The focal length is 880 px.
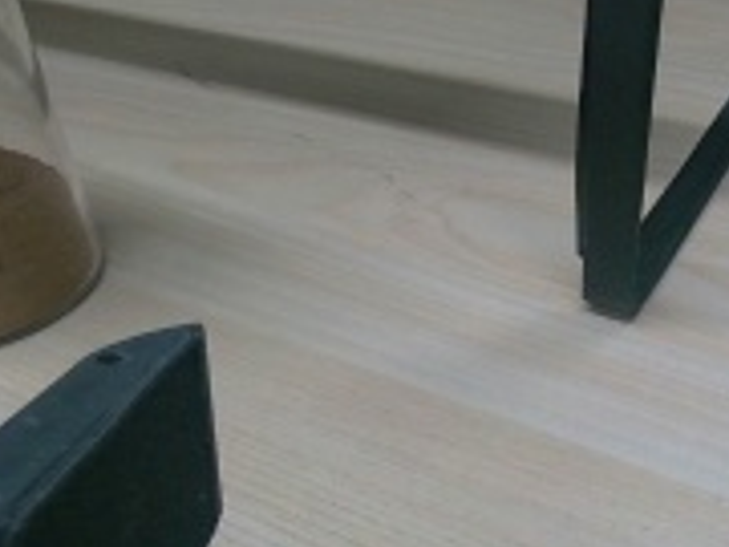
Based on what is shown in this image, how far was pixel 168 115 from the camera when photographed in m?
0.276

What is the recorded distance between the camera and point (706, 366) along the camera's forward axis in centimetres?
15.3

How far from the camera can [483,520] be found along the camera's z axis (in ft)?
0.429

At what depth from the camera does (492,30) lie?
318 millimetres

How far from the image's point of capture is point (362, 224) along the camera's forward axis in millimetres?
209

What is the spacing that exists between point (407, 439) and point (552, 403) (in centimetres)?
2.6

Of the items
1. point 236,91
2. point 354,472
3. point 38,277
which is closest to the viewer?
point 354,472

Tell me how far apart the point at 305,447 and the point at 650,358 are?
0.209 feet

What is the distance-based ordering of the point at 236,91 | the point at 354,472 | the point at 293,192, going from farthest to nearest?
the point at 236,91 → the point at 293,192 → the point at 354,472

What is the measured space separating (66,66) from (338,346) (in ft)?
0.642

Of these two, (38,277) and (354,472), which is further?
(38,277)

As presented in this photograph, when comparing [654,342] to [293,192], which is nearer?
[654,342]

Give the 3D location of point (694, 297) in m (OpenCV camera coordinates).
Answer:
(0.067, 0.005, 0.170)

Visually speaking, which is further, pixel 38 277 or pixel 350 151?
pixel 350 151

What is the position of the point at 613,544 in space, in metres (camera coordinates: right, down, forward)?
(0.036, 0.040, 0.123)

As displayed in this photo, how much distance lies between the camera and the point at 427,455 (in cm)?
14.4

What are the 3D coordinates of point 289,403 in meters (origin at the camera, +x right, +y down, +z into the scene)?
(-0.013, 0.023, 0.159)

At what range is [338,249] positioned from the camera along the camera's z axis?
202 mm

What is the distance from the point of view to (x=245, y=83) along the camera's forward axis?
29.4 centimetres

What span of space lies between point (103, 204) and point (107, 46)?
0.415 feet

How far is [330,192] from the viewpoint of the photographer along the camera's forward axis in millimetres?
224

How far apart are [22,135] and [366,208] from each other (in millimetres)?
76

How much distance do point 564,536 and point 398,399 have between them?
0.137 ft
